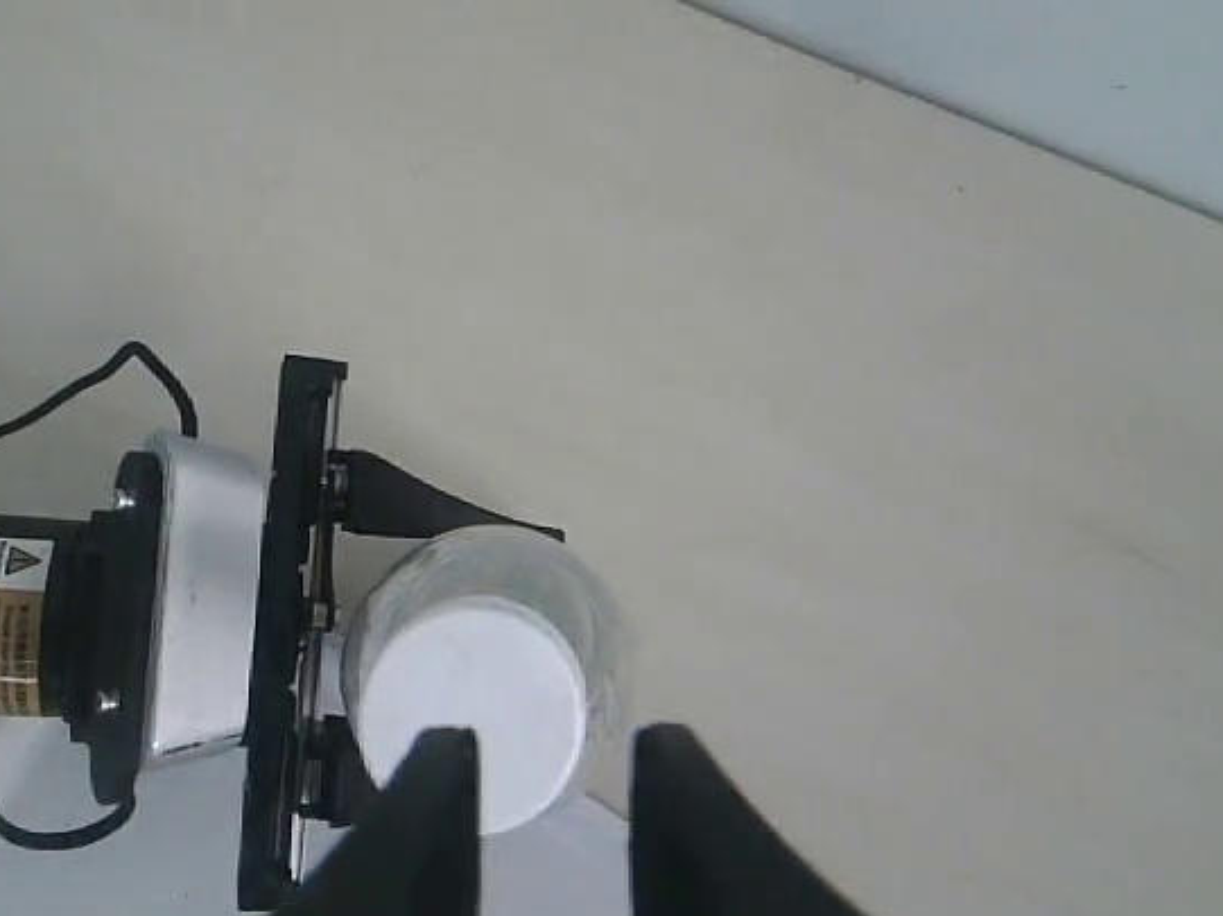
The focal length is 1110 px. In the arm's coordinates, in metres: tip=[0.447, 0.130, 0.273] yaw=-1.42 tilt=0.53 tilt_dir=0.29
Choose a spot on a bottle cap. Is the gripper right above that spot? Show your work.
Bottle cap: at (473, 702)
Going straight down, the gripper lands at: (577, 777)
Offset right in the image ≈ -0.016 m
Offset up in the image ≈ 0.012 m
Image right, in the arm's axes = (cos(yaw), sin(yaw)) = (cos(-1.42), sin(-1.42)) = (0.150, -0.989)
Image up, in the arm's axes = (-sin(yaw), cos(yaw)) = (0.989, 0.150)
Move = offset right × image right + offset up × image up = -0.016 × (0.150, -0.989) + 0.012 × (0.989, 0.150) = (0.009, 0.018) m
New position = tip + move = (0.447, 0.130) + (0.009, 0.018) = (0.456, 0.148) m
Length of the move = √(0.009² + 0.018²) = 0.02012 m
Lined up (within 0.02 m)? 0.02012 ≥ 0.02, so no
